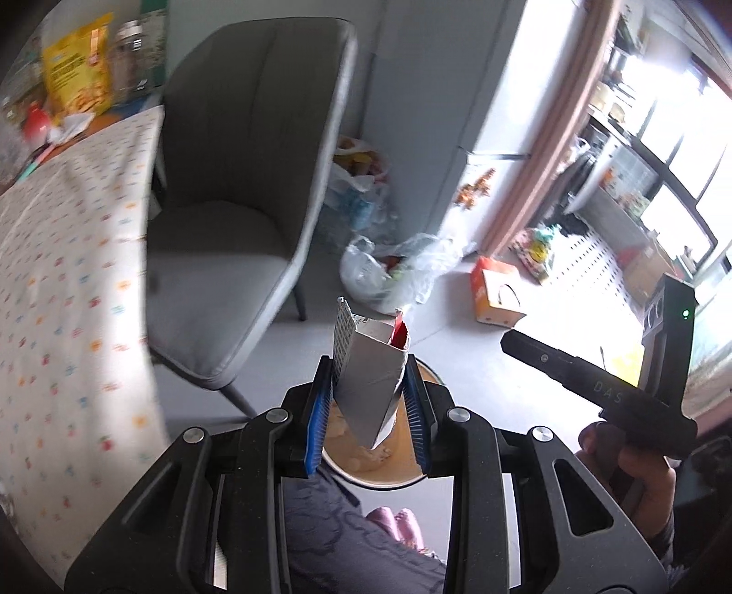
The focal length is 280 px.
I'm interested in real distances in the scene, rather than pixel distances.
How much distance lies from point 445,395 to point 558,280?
167.3 cm

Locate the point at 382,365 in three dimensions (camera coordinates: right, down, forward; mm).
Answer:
(6, 27, 100)

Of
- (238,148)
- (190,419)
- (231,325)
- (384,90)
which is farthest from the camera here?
(384,90)

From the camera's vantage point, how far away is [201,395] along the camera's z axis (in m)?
0.730

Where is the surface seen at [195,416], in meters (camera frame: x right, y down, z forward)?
(-0.519, 0.377, 0.685)

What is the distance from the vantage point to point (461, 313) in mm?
1096

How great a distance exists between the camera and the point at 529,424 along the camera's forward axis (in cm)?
84.9

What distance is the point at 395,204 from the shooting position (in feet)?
3.487

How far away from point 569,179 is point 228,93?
163.9cm

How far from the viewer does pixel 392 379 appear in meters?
0.100

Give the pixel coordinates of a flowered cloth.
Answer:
(69, 274)

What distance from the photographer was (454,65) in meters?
0.570

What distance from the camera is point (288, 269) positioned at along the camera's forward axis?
0.535 metres

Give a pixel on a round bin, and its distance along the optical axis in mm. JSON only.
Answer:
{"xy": [389, 487], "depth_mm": 347}

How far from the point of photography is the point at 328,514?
0.225 metres

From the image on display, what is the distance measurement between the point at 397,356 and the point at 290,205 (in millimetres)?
493

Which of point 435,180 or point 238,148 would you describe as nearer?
point 238,148

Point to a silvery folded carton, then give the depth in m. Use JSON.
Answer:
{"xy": [373, 352], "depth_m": 0.101}

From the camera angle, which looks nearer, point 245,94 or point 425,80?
point 245,94

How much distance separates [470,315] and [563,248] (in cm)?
112.0
